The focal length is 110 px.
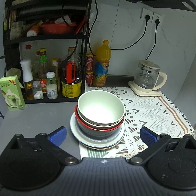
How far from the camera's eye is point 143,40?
656 millimetres

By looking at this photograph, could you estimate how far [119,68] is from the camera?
2.500ft

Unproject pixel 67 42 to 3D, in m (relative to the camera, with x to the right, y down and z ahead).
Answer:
(-0.177, -0.311, 0.561)

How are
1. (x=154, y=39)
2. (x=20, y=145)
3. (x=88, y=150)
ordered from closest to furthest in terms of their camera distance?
1. (x=20, y=145)
2. (x=88, y=150)
3. (x=154, y=39)

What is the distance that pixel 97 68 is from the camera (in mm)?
633

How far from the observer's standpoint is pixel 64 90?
0.529m

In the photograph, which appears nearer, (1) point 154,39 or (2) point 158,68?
(2) point 158,68

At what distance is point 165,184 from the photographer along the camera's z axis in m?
0.034

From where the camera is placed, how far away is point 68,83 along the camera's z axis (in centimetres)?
50.4

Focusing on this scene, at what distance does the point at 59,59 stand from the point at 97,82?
271mm

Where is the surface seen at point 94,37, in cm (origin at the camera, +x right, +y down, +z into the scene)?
(-2.6, -35.5, 59.0)

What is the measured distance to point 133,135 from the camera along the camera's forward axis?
433 millimetres

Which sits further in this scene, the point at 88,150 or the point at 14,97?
the point at 14,97

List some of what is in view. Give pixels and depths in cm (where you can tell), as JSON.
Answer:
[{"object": "orange drink bottle", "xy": [103, 63], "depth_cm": 60.9}, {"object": "pale green bowl", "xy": [101, 109], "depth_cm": 41.9}, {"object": "green carton", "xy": [11, 92], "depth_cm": 39.7}, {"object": "glass kettle", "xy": [147, 78]}, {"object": "patterned cloth", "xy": [150, 111], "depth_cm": 57.0}]

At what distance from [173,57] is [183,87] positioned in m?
0.481

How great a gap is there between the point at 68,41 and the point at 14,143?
613 millimetres

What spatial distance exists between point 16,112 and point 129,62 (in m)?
0.768

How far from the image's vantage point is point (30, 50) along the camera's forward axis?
478mm
